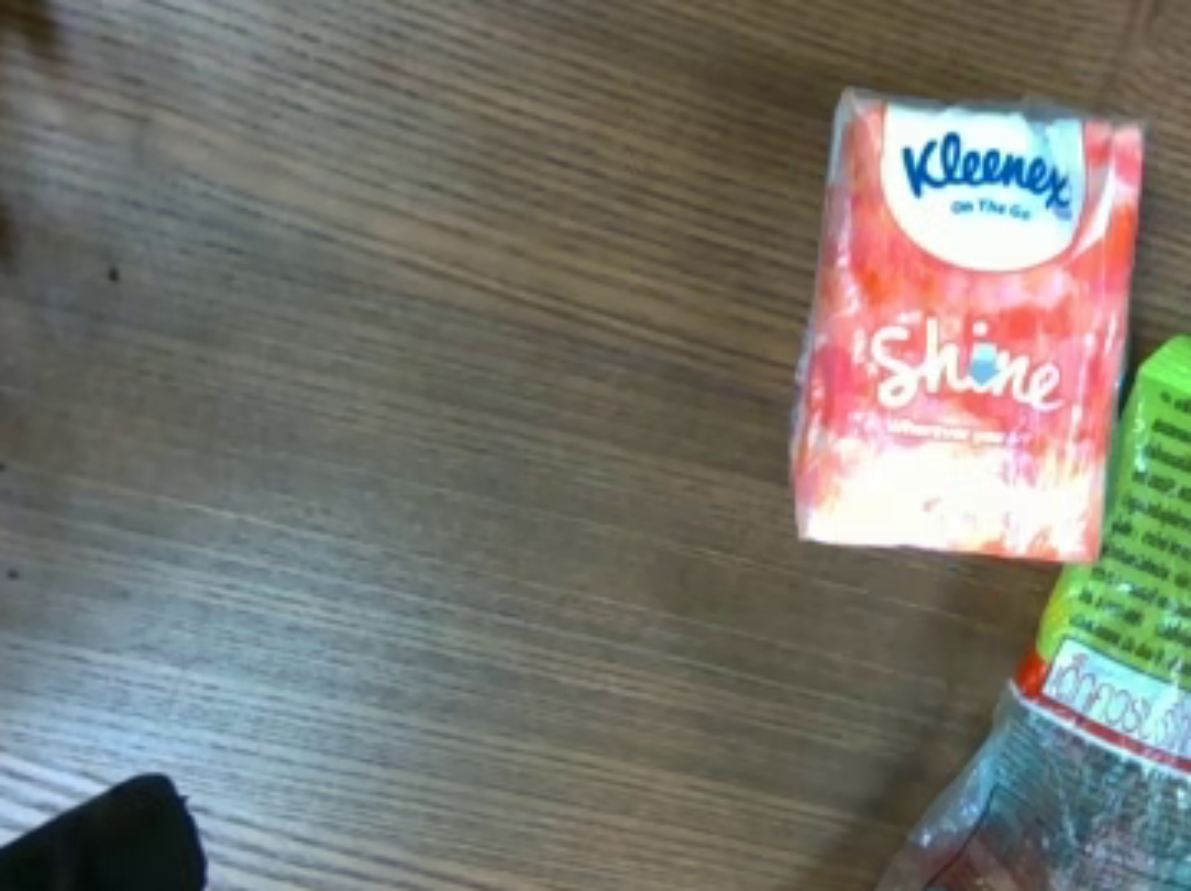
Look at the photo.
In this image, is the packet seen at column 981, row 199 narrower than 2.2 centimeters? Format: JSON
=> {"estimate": false}
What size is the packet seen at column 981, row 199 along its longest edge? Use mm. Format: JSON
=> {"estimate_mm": 72}
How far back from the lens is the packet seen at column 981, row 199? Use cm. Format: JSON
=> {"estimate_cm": 17.0}
